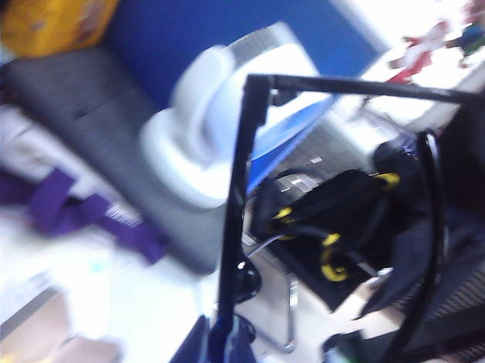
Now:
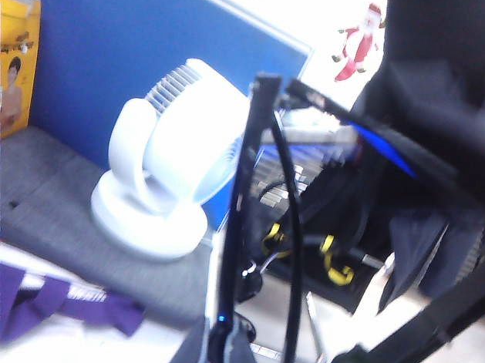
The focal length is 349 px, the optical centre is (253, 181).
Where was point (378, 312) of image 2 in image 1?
[356, 318]
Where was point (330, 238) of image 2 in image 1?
[336, 236]
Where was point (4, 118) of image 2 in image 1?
[81, 30]
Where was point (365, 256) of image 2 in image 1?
[364, 262]
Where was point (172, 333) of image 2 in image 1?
[187, 273]
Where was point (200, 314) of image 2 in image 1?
[212, 266]
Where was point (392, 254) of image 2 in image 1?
[387, 268]
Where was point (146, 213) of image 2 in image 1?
[189, 159]
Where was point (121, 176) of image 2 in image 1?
[181, 117]
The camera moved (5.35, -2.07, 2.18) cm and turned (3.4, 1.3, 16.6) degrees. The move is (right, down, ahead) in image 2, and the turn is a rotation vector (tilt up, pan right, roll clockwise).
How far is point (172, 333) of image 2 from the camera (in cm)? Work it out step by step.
In image 1: (187, 273)
Lens distortion: small
With the camera's turn undone = (187, 273) rotated by (-3.4, -1.3, -16.6) degrees = (210, 312)
Disparity in x = 210 - 172 = 38 px
Pixels from centre = 210 - 253 = -43 px
Depth = (focal length * move right - pixels from centre * move ahead) / disparity = (349 * 5.35 - (-43) * 2.18) / 38 = (1867.15 - (-93.74)) / 38 = 1960.89 / 38 = 51.6 cm
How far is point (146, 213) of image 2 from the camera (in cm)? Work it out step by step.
In image 1: (189, 159)
Lens distortion: small
With the camera's turn undone = (189, 159) rotated by (-3.4, -1.3, -16.6) degrees = (180, 200)
Disparity in x = 180 - 146 = 34 px
Pixels from centre = 180 - 253 = -73 px
Depth = (focal length * move right - pixels from centre * move ahead) / disparity = (349 * 5.35 - (-73) * 2.18) / 34 = (1867.15 - (-159.14)) / 34 = 2026.29 / 34 = 59.6 cm
